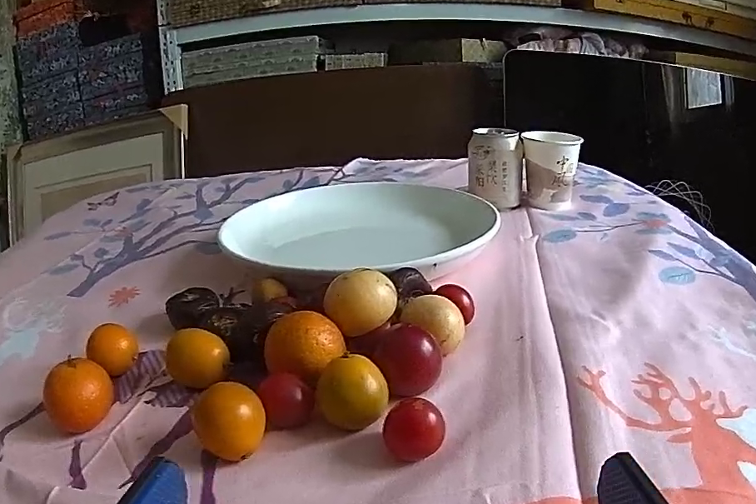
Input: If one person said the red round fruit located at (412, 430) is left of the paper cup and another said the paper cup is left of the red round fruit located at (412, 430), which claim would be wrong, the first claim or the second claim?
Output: The second claim
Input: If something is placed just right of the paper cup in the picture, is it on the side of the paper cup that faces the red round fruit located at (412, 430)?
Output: No
